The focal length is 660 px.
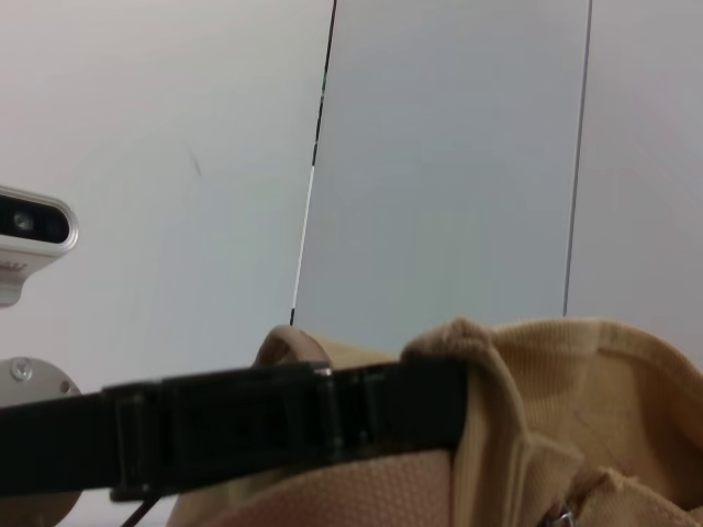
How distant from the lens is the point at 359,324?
2.514 ft

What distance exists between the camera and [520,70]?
0.672 meters

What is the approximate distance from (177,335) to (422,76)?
0.414m

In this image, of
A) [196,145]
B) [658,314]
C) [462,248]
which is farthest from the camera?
[196,145]

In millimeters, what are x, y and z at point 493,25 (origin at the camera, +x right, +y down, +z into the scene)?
(143, -253, 709)

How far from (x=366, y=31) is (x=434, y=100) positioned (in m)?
0.180

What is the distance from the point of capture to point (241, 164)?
0.829 meters

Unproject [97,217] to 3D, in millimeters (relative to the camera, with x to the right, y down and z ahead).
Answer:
(-281, -51, 720)

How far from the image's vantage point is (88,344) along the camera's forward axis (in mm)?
713

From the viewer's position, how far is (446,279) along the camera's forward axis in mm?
686

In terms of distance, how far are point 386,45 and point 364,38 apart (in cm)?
4.7

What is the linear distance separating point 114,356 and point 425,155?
1.335ft

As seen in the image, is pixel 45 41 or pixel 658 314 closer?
pixel 658 314

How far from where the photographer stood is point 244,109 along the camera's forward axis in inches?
32.83

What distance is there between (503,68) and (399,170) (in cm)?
16.0

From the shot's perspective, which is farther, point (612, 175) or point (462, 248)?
point (462, 248)

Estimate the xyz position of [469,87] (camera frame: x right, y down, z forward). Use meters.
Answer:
(0.119, -0.191, 0.717)

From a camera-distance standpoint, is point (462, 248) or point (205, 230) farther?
point (205, 230)

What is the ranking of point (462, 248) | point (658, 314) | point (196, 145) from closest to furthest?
1. point (658, 314)
2. point (462, 248)
3. point (196, 145)

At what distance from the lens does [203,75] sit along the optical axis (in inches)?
31.62

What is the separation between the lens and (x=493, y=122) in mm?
682

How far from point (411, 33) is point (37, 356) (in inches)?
21.63

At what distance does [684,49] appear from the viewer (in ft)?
1.823
